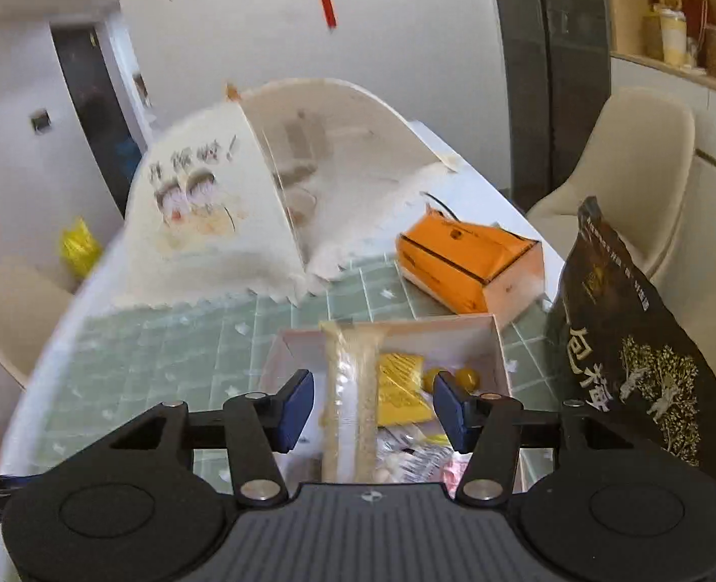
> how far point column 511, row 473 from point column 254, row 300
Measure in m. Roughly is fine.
0.48
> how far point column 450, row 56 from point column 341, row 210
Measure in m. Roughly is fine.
1.53
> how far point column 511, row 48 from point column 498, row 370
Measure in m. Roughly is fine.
1.79
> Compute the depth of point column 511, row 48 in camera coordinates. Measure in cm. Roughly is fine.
143
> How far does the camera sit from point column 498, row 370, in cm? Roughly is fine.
29
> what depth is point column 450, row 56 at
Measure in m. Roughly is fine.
1.58
